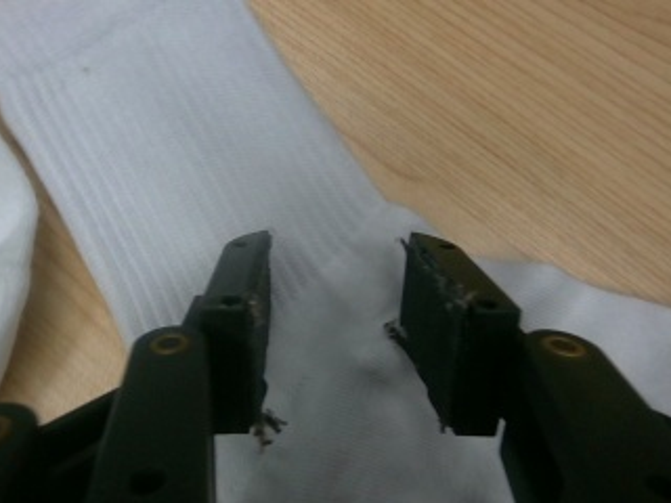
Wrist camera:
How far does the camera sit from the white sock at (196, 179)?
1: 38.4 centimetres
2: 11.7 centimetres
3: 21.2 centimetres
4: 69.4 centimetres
2: 11.7 centimetres
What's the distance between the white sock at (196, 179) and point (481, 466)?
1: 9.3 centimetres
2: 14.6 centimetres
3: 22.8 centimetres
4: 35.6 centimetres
1: 9.3 centimetres
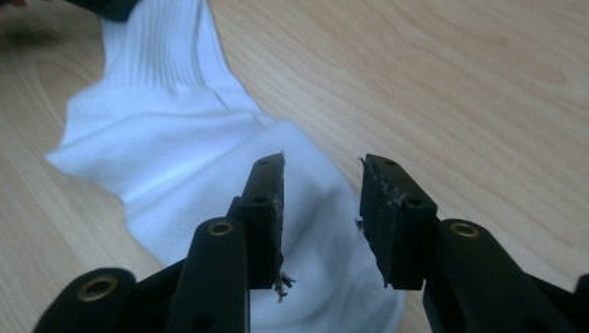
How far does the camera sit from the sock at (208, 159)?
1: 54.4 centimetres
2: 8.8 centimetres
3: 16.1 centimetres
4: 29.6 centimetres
3: 16.1 centimetres
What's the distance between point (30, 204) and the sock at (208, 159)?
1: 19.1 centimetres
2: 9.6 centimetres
2: 9.6 centimetres
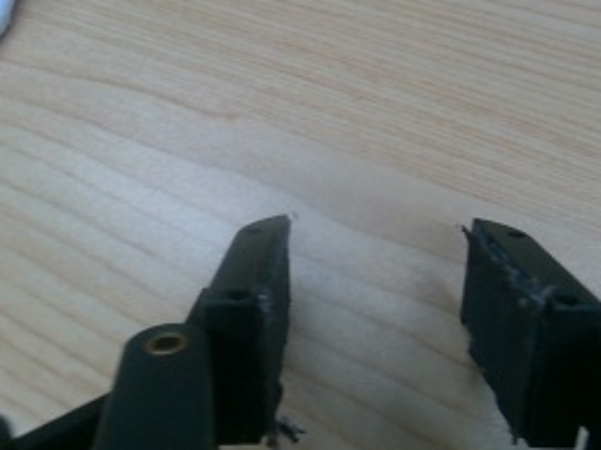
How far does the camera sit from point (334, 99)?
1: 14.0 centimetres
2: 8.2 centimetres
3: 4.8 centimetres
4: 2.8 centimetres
1: 14.0 centimetres
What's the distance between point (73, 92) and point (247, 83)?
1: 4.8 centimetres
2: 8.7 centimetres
1: 4.8 centimetres
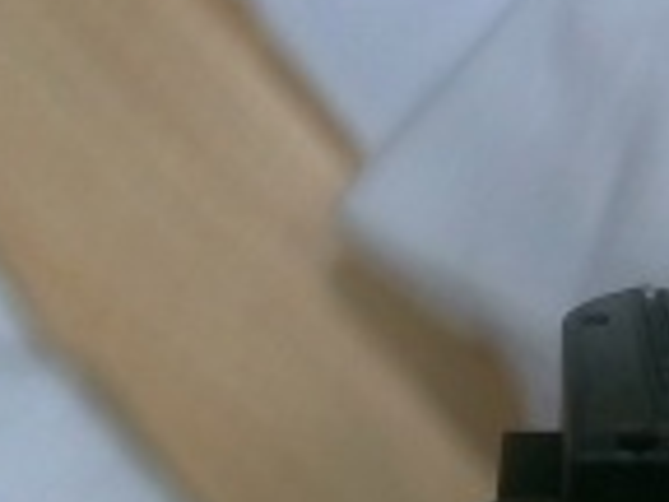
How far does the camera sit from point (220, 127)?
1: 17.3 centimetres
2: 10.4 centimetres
1: 17.3 centimetres
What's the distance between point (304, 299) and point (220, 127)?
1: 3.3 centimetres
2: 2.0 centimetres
1: 3.3 centimetres
